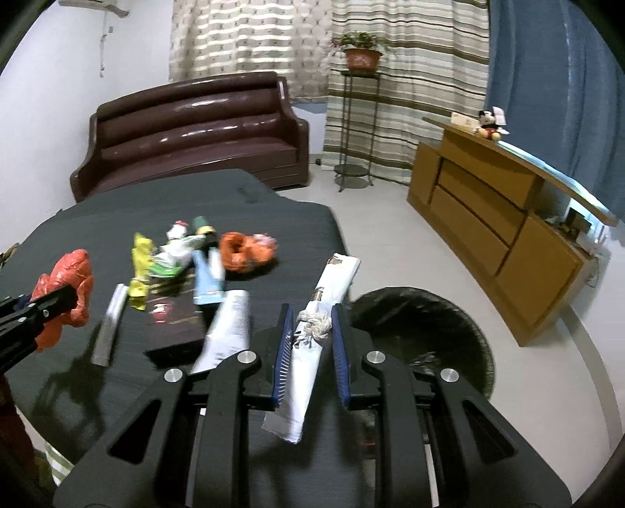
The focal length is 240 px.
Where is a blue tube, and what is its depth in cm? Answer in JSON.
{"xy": [207, 281], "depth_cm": 19.0}
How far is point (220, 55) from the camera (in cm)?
142.0
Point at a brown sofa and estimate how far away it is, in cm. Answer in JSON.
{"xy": [195, 129], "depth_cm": 156.7}
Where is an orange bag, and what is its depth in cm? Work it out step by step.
Position in the image: (244, 250)
Opposite edges: (220, 251), (275, 255)
Apparent size = sqrt((275 - 220)**2 + (255 - 251)**2) = 55 px
Physical size ~ 5.3 cm
Distance from the camera = focal length * physical size / apparent size = 240 * 5.3 / 55 = 23.1 cm
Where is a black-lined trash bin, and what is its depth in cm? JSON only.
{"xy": [422, 324], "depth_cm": 34.4}
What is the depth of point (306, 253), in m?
0.258
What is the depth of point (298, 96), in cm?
180.1
